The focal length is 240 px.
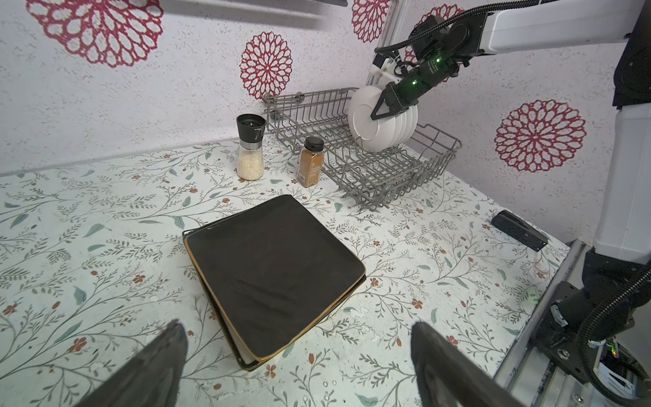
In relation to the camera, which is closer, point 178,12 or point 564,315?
point 564,315

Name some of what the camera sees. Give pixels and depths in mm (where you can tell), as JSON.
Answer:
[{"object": "dish rack", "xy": [386, 175]}, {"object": "frontmost white plate", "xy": [363, 119], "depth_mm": 722}, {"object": "small black block", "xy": [518, 229], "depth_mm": 604}]

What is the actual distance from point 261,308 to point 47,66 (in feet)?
1.89

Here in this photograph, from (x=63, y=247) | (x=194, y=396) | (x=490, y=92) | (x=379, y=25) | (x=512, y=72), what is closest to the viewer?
(x=194, y=396)

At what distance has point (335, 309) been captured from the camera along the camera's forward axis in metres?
0.37

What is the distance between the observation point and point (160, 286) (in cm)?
32.8

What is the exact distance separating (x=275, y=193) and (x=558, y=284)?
0.61 m

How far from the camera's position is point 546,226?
0.71 meters

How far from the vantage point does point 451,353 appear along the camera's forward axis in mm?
76

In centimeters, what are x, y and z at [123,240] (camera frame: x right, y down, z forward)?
(-33.8, 5.7, 36.4)

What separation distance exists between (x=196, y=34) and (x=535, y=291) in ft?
2.86

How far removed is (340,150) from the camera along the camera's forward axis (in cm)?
74.9

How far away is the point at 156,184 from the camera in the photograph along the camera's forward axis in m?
0.47

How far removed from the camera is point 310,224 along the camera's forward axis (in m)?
0.41

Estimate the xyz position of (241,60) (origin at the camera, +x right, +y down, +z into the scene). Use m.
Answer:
(-0.227, -0.360, 0.612)

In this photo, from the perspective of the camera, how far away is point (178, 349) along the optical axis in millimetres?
75

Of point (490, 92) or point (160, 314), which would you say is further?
point (490, 92)

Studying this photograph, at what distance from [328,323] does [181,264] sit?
0.805 feet
